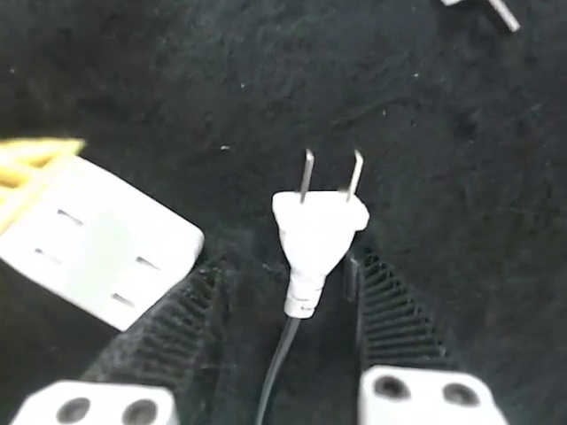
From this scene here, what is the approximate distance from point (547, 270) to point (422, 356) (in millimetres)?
66

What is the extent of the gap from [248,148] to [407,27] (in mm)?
51

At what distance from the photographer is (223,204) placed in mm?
115

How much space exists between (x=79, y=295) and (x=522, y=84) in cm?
12.7

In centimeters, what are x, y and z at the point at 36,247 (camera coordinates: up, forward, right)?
(-1.0, 9.8, -5.9)

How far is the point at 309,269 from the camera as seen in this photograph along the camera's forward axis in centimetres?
11.0

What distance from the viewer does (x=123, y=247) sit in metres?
0.099

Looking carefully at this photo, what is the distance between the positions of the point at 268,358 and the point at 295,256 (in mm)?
41

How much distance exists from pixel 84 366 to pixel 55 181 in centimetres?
8.9

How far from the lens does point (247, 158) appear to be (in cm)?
11.1

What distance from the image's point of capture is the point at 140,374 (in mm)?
77

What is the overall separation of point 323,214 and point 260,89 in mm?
37

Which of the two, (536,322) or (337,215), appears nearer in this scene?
(337,215)

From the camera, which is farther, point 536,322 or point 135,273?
point 536,322

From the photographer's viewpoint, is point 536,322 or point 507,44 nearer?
point 507,44

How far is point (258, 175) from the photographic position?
0.113 metres

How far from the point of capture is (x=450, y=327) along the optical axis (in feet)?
0.415

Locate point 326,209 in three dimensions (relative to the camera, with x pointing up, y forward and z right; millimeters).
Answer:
(-1, 107, 13)

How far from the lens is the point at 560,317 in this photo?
127 mm

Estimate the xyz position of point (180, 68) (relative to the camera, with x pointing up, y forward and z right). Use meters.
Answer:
(0.036, 0.105, -0.026)

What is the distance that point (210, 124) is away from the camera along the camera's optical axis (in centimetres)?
10.9
